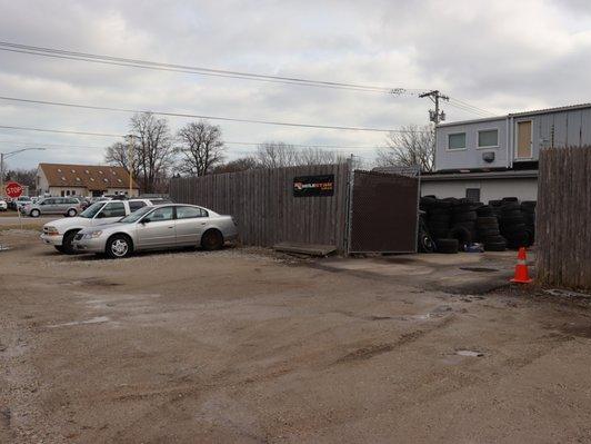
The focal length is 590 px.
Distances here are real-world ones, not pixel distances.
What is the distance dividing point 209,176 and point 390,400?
56.7ft

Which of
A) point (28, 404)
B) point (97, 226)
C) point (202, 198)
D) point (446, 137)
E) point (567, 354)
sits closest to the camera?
point (28, 404)

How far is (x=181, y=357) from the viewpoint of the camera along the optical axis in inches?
239

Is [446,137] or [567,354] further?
[446,137]

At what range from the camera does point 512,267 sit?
12976 millimetres

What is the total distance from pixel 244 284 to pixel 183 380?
5.55 m

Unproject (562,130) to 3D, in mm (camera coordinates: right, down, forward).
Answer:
(12353, -4212, 27446)

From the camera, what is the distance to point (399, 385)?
5.14 meters

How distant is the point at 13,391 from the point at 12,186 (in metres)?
26.3

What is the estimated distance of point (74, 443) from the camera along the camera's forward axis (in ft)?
13.2

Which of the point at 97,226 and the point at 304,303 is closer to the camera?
the point at 304,303

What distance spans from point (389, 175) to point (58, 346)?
10840 millimetres

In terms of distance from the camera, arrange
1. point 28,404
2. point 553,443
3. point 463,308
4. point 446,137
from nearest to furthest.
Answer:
point 553,443 → point 28,404 → point 463,308 → point 446,137

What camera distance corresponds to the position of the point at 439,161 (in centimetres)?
3336

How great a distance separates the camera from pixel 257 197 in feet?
60.3

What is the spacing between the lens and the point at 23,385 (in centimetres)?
523

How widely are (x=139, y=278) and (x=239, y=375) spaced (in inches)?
271

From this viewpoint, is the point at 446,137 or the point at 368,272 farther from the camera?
the point at 446,137

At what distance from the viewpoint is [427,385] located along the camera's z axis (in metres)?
5.13

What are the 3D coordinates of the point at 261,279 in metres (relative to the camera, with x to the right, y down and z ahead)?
(-0.65, 1.12, 11.48)

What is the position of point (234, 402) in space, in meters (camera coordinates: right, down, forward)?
(-0.49, 1.45, 4.79)

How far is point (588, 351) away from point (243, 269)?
7949mm

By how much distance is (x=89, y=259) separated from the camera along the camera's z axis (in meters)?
15.5
